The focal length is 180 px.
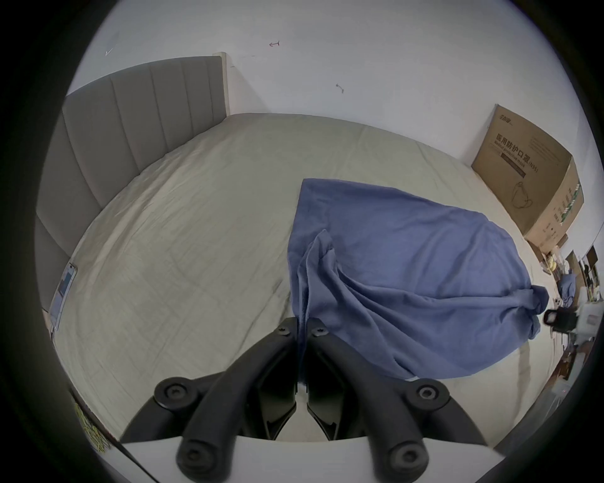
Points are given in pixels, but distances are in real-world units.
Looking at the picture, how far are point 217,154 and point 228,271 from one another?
36.8cm

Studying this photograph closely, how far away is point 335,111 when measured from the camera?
0.74m

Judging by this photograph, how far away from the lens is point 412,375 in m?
0.13

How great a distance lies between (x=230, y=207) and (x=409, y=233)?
30.0 cm

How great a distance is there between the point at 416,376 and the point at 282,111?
3.534 feet

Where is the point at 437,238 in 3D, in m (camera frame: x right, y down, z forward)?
(0.240, -0.007, 0.260)

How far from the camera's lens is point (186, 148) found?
455 millimetres

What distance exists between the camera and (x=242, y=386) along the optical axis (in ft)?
0.15

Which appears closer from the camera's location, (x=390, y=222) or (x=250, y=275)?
(x=250, y=275)

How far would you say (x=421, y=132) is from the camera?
70.9cm

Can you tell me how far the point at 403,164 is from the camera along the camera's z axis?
45.4 centimetres

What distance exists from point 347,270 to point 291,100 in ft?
3.02

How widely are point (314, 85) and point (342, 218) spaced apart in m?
0.82

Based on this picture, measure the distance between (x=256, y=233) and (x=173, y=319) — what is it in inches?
6.29

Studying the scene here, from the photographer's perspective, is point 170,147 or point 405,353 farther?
point 170,147

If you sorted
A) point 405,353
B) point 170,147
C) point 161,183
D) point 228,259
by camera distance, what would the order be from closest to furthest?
point 405,353 < point 228,259 < point 161,183 < point 170,147

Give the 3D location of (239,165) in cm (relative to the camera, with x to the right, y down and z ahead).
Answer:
(-14.4, -17.4, 36.7)

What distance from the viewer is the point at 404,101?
1.998 feet

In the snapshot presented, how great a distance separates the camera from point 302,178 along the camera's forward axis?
1.119 ft

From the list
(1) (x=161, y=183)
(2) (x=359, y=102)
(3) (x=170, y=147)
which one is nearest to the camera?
(1) (x=161, y=183)

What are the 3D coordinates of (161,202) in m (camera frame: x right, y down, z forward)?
(-0.284, -0.081, 0.281)

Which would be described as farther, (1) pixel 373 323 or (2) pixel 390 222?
(2) pixel 390 222

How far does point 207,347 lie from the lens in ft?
0.49
